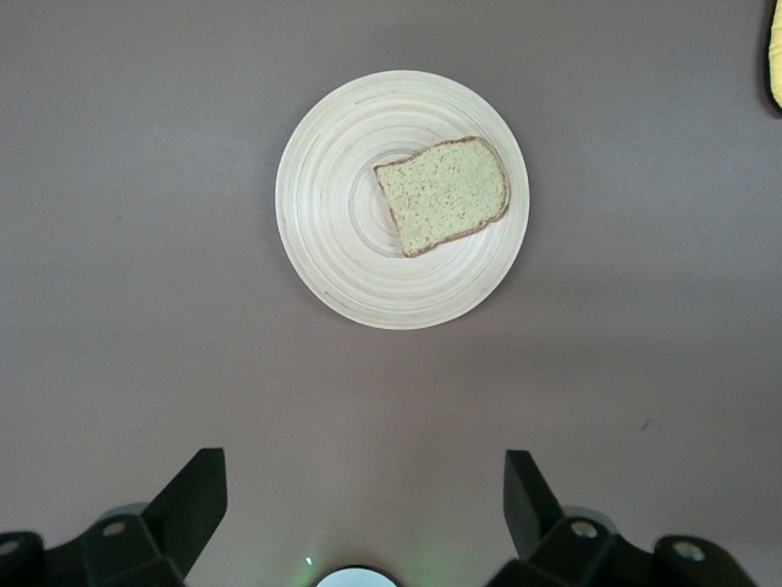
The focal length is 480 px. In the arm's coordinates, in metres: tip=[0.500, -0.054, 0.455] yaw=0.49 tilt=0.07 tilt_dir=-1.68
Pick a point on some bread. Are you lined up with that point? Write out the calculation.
Bread: pixel (444, 192)
Going straight down, the gripper lands at: (401, 296)
Gap right in the image ~ 0.053 m
Gap up in the image ~ 0.126 m
Image right, in the arm's axes = (cos(yaw), sin(yaw)) = (cos(0.49), sin(0.49)) = (0.882, 0.471)
Image up, in the arm's axes = (-sin(yaw), cos(yaw)) = (-0.471, 0.882)
Move = gap right * image right + gap up * image up = 0.053 * (0.882, 0.471) + 0.126 * (-0.471, 0.882) = (-0.013, 0.136) m
Goal = tip + move = (0.500, -0.054) + (-0.013, 0.136) = (0.487, 0.082) m
Length of the move = sqrt((-0.013)**2 + 0.136**2) = 0.137 m
Lined up (within 0.02 m)? 0.137 >= 0.02, so no
